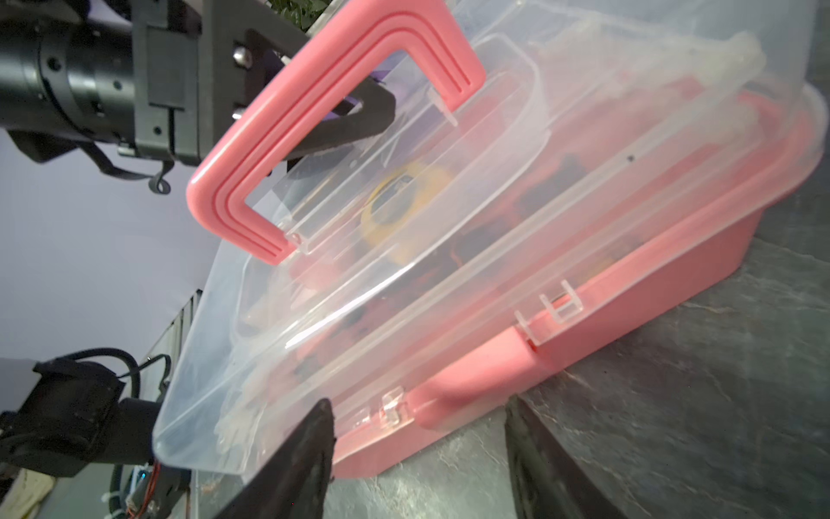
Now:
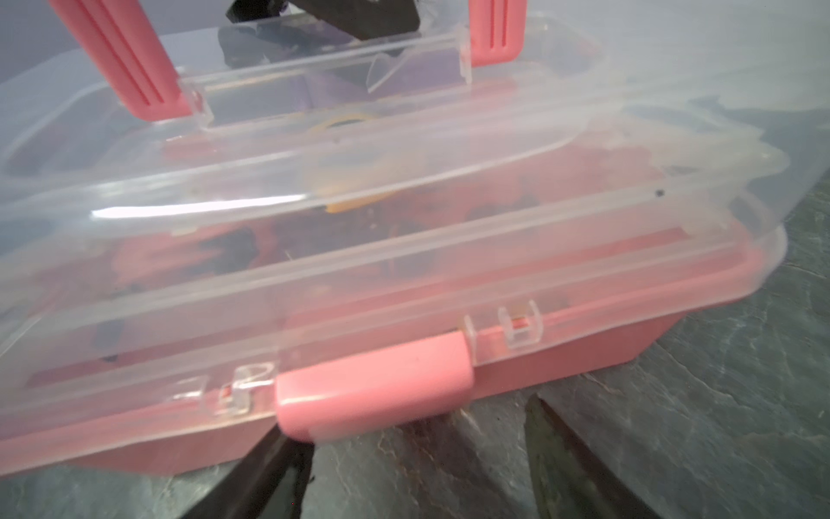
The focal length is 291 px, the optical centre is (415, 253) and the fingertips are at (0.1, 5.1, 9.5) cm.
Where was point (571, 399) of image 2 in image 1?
[675, 333]
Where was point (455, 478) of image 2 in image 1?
[580, 432]
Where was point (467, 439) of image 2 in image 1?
[581, 397]
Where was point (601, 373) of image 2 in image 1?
[702, 297]
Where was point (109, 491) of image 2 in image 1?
[345, 493]
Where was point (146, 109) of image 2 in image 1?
[275, 258]
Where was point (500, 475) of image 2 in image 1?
[621, 420]
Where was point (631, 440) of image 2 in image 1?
[756, 353]
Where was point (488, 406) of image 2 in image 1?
[592, 364]
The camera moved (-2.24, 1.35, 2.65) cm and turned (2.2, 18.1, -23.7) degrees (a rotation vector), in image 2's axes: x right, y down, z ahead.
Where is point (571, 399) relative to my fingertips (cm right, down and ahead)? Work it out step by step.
Same point in image 1: (675, 333)
Lens distortion: small
Without the rotation = (675, 333) rotated by (-2.2, -18.1, 23.7) degrees = (503, 396)
Disparity in x = 503 − 571 = -68 px
Pixels from centre = 503 − 415 = 88 px
Depth = (focal length × move right − pixels from centre × move ahead) ÷ disparity = (291 × (-2.24) − 88 × 2.65) ÷ (-68) = (-651.84 − 233.2) ÷ (-68) = -885.04 ÷ (-68) = 13.0 cm
Right of the camera ≈ 7.0 cm
Down from the camera ≈ 6.1 cm
Offset = (right, down, depth) − fingertips = (7.0, 6.1, 13.0) − (0.1, 5.1, 9.5) = (6.9, 1.0, 3.5) cm
Between the fingers? no
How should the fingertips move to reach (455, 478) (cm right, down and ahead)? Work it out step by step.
Same point in image 1: (580, 432)
Lens distortion: small, but non-square pixels can throw off triangulation
Estimated depth ≈ 12.2 cm
Right of the camera ≈ 1.7 cm
Down from the camera ≈ 8.8 cm
Offset = (right, down, depth) − fingertips = (1.7, 8.8, 12.2) − (0.1, 5.1, 9.5) = (1.6, 3.7, 2.7) cm
Between the fingers? no
